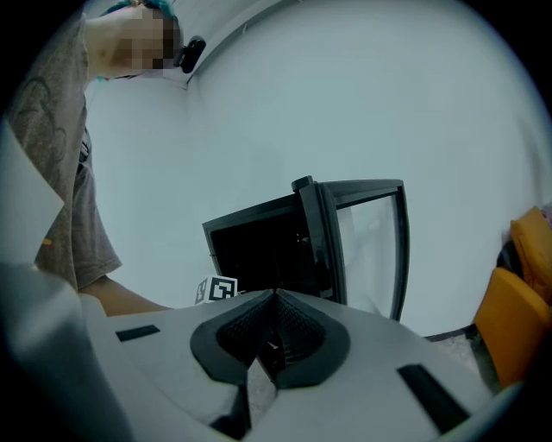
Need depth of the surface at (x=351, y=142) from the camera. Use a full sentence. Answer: The surface at (x=351, y=142) lies at roughly 0.440 meters from the camera.
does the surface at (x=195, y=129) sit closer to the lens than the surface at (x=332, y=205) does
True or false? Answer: False
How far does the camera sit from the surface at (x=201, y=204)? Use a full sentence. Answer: From the viewpoint of this photo, the surface at (x=201, y=204) is 0.952 meters away.
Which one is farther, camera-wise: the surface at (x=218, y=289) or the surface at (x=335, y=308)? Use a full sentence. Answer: Looking at the surface at (x=218, y=289) and the surface at (x=335, y=308), the one further back is the surface at (x=218, y=289).
